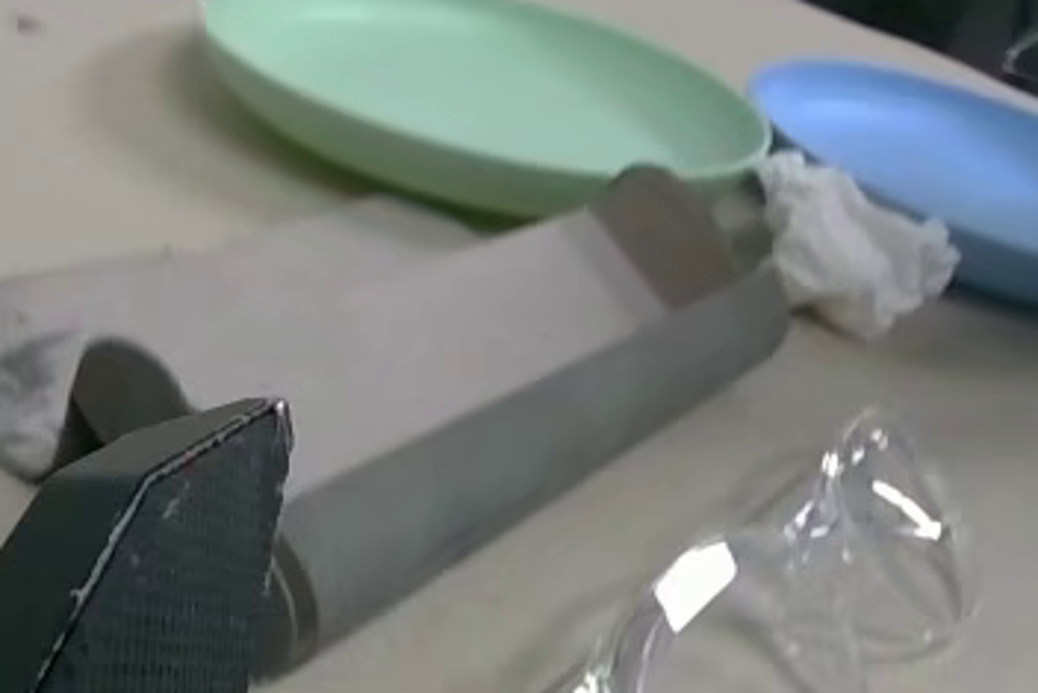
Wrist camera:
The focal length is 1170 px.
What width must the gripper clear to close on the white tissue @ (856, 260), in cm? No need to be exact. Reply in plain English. From the image, the width of the white tissue @ (856, 260) is estimated at 3 cm.
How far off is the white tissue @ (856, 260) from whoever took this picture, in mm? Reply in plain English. The white tissue @ (856, 260) sits 306 mm from the camera.
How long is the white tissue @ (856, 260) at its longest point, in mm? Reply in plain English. Based on the photo, the length of the white tissue @ (856, 260) is estimated at 51 mm.
